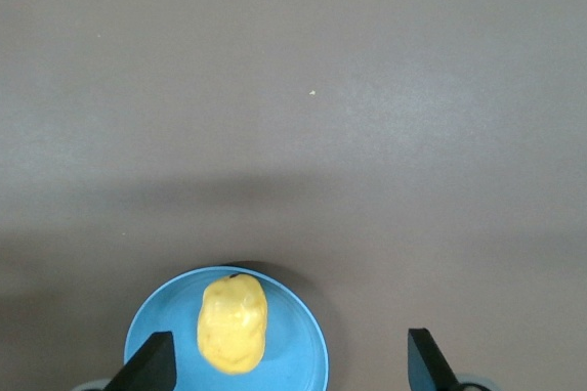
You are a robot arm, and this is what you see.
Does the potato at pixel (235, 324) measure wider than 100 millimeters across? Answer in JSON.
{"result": false}
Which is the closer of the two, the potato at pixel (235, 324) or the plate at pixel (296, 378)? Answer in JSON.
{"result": "potato"}
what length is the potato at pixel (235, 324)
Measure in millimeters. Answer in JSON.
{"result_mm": 89}
